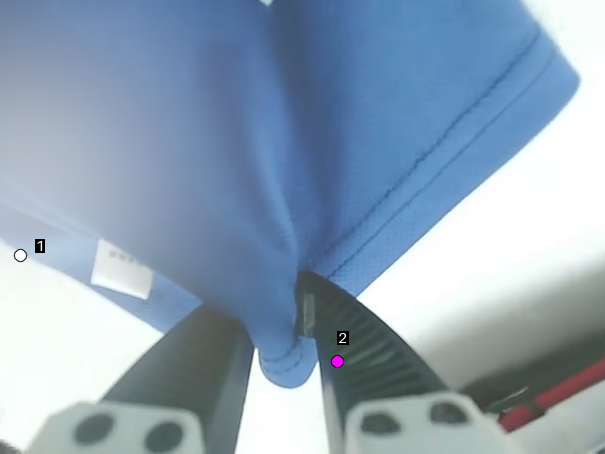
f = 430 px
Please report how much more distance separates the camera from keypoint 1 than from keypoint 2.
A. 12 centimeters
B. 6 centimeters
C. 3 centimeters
B
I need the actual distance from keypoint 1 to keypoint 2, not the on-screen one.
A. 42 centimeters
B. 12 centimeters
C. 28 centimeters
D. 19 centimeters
B
